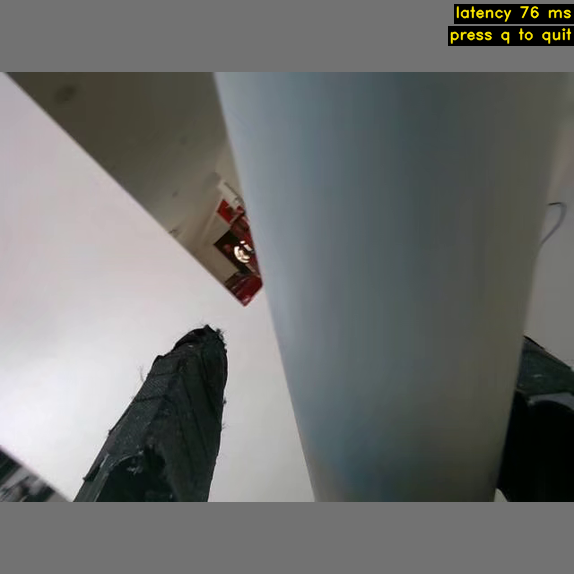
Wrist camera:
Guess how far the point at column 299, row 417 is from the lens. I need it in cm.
6.9 cm.
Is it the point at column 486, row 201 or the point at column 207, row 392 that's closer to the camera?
The point at column 486, row 201.
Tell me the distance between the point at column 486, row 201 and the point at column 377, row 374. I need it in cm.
2.8 cm.
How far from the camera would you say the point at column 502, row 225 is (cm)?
4.8 cm.
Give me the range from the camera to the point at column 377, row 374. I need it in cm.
5.5 cm.
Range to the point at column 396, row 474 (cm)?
6.1 cm.
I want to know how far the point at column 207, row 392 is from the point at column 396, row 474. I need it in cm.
4.4 cm.
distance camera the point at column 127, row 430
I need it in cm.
6.5 cm.
